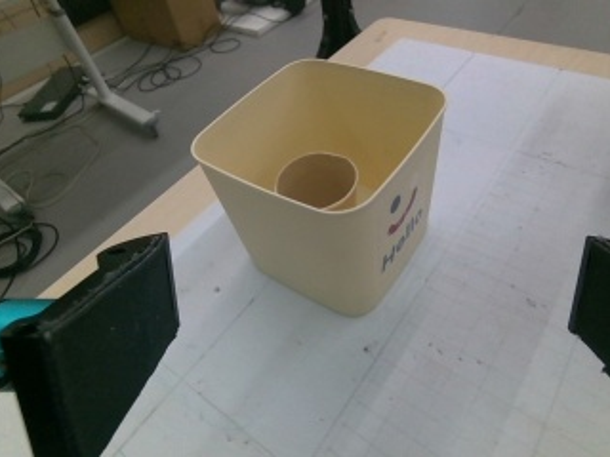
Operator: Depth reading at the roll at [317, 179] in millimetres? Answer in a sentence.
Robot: It's roughly 391 mm from the lens.
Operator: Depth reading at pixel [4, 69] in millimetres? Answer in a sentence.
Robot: It's roughly 1554 mm from the lens.
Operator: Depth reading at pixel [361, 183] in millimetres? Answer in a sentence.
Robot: It's roughly 454 mm from the lens.
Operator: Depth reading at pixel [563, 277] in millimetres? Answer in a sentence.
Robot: It's roughly 350 mm from the lens.
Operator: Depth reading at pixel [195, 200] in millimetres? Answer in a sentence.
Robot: It's roughly 514 mm from the lens.
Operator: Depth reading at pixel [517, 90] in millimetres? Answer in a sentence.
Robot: It's roughly 532 mm from the lens.
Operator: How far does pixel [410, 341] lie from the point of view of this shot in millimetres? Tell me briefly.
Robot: 337 mm.
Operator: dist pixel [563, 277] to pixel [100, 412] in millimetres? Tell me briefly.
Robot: Looks like 386 mm.
